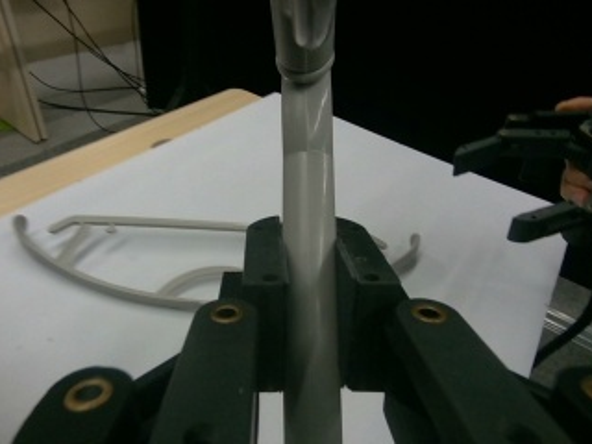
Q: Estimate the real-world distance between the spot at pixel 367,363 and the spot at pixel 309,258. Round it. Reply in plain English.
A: ~3 cm
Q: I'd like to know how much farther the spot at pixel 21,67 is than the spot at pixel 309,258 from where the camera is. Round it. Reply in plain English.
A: I'd say 134 cm.
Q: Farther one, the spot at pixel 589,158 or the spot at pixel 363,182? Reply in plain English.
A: I'd go with the spot at pixel 363,182.
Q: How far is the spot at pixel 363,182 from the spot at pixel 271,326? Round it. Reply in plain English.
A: Just about 48 cm.
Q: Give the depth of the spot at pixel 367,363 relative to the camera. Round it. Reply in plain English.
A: Approximately 8 cm.
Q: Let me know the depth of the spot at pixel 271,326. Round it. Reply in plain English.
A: Roughly 8 cm from the viewpoint.
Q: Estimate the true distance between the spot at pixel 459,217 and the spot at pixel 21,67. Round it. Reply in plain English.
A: Straight line: 166 cm.
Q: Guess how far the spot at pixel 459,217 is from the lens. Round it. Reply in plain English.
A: The depth is 51 cm.
